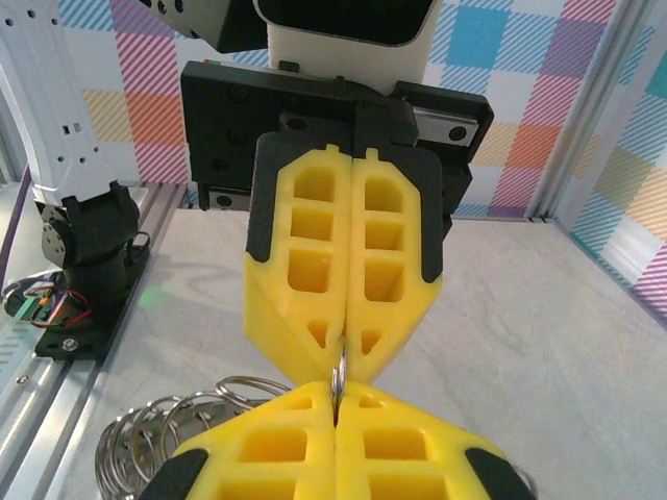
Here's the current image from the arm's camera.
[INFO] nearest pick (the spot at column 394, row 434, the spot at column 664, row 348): The spot at column 394, row 434.
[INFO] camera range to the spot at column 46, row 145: 36.1 cm.
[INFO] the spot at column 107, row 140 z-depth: 69.7 cm.
